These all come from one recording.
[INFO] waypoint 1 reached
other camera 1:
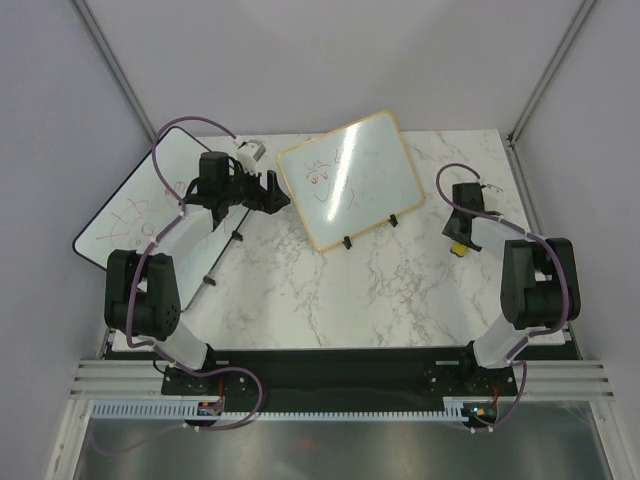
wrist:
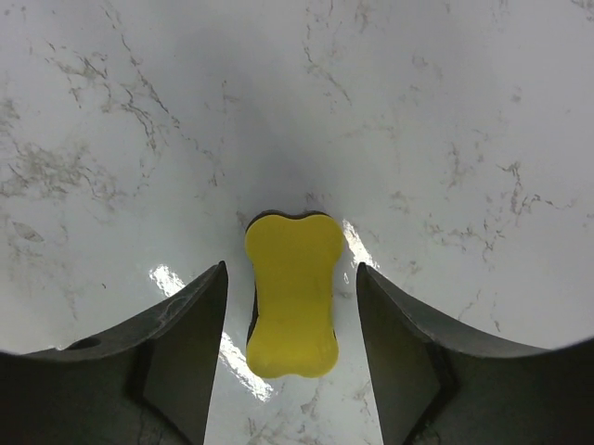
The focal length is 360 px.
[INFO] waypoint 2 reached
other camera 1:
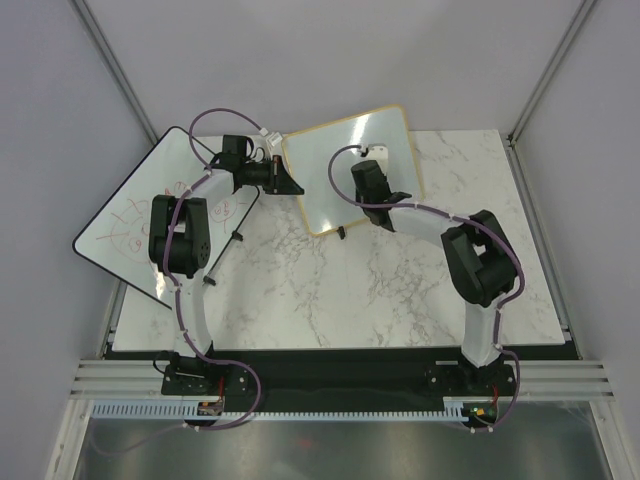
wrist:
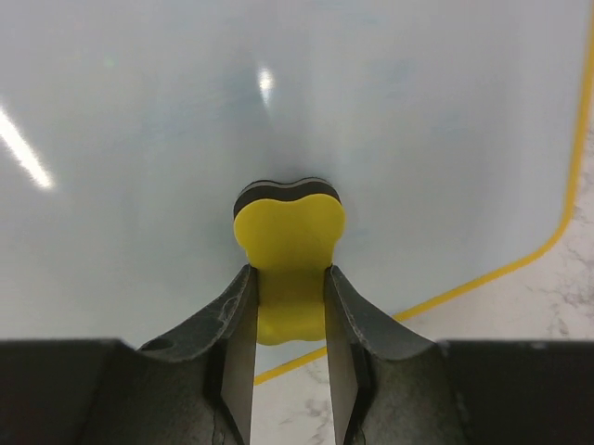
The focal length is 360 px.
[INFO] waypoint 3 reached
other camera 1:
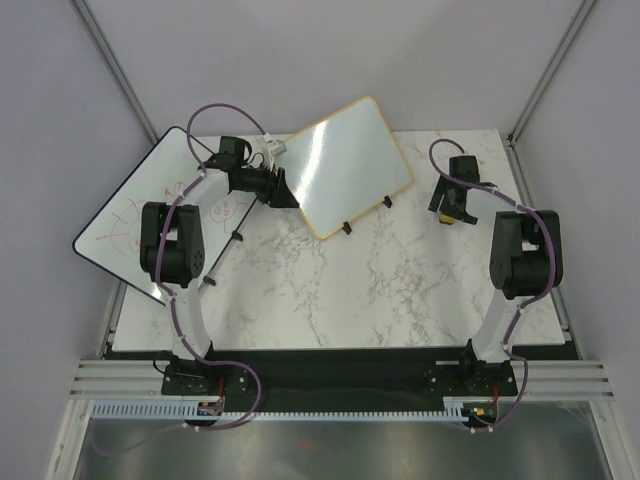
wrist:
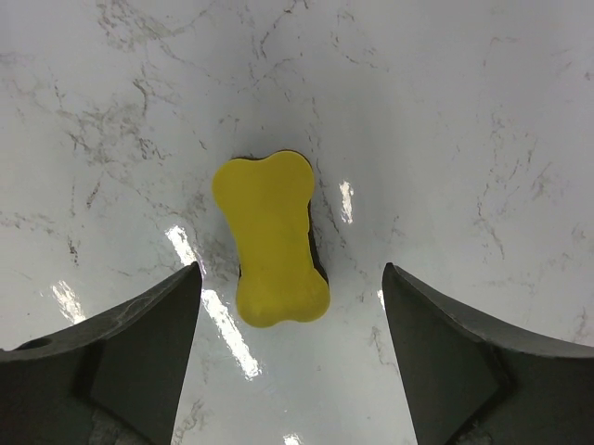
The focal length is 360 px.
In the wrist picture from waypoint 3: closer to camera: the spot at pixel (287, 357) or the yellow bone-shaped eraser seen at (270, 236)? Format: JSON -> {"result": "yellow bone-shaped eraser seen at (270, 236)"}
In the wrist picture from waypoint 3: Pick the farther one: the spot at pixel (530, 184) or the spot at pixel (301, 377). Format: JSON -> {"result": "spot at pixel (301, 377)"}
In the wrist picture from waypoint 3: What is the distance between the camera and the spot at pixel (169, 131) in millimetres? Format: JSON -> {"result_mm": 152}
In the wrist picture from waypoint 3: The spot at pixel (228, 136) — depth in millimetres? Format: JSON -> {"result_mm": 153}
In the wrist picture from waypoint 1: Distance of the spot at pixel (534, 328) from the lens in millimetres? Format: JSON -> {"result_mm": 181}
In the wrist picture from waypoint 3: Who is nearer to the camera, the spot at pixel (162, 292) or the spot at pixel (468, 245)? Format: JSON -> {"result": "spot at pixel (162, 292)"}
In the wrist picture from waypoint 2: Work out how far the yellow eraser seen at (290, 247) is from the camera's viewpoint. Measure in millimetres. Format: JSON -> {"result_mm": 134}
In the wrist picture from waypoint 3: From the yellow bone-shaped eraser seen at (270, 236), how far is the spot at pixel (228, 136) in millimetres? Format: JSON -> {"result_mm": 46}
